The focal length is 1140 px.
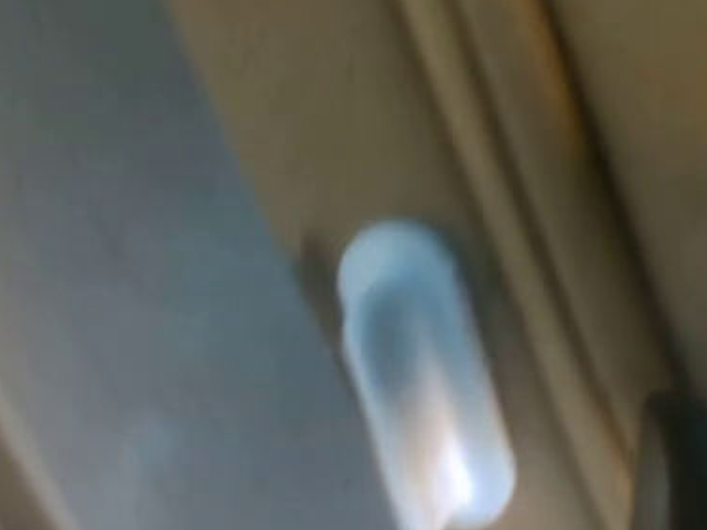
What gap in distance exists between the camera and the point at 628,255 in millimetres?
127

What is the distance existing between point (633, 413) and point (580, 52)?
4.2cm

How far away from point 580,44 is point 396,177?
0.026m

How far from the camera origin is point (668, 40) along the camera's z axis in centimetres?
11.7

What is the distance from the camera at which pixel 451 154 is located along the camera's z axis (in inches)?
5.07

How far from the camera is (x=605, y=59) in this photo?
12.0 centimetres

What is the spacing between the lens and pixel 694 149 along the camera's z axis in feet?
0.393

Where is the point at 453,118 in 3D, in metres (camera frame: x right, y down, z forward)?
(0.011, -0.016, 0.127)

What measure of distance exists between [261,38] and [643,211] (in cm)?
4.7

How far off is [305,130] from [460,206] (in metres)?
0.020

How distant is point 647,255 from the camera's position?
0.414ft

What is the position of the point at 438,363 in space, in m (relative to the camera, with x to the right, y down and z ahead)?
(0.010, 0.012, 0.134)

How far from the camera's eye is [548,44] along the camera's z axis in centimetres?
12.2

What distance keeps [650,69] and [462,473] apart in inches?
2.07

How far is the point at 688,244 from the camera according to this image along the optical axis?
0.405 ft

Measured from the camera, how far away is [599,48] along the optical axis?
11.9 centimetres

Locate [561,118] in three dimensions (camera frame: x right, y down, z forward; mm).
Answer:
(23, -16, 124)

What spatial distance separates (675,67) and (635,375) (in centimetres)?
3.6
